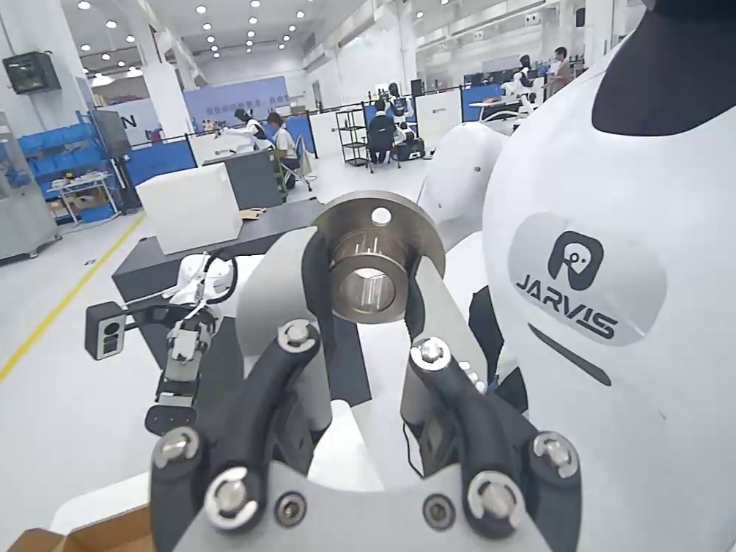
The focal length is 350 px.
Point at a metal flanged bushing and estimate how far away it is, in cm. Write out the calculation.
Pixel: (378, 235)
Endpoints: (369, 191), (397, 319)
Apparent size = √((397 - 369)² + (319 - 191)²) = 131 px
Actual size ≈ 5.2 cm
Depth = focal length · actual size / apparent size = 350 · 5.2 / 131 = 13.9 cm
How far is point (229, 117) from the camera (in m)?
6.536
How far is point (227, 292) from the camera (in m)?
0.487
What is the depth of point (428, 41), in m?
6.928
